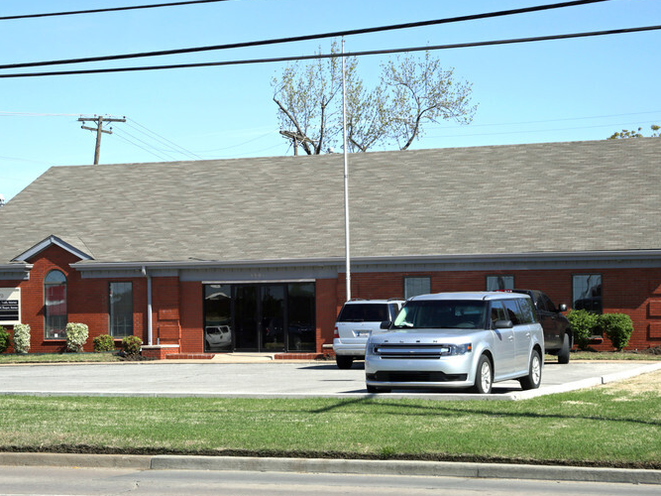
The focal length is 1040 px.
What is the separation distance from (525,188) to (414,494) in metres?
28.7

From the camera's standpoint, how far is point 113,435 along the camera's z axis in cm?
1455

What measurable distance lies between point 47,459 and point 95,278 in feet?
84.1

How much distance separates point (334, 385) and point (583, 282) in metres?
14.4

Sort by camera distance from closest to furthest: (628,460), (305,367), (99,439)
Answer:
(628,460), (99,439), (305,367)

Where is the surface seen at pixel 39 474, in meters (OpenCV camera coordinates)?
(-3.67, 2.85, 13.14)

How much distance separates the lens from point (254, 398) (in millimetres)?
19237

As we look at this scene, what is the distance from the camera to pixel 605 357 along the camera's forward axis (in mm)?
31413

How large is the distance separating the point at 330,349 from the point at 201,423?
19438 millimetres

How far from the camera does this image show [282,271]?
122 feet

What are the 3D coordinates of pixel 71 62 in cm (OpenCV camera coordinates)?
(-477, -342, 1923)

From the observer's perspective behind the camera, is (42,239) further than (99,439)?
Yes

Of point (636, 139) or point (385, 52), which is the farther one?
point (636, 139)

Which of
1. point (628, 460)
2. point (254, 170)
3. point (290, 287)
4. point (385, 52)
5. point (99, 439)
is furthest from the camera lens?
point (254, 170)

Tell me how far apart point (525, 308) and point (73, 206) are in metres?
26.7

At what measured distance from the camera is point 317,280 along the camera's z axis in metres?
36.9

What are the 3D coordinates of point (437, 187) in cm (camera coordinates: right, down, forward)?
(412, -231, 4025)

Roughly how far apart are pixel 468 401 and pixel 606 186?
21.9 meters

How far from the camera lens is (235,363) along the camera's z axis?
33.9 m

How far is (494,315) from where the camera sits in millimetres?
19649

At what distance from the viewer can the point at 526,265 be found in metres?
34.7

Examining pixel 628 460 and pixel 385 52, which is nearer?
pixel 628 460

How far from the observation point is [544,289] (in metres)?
34.6
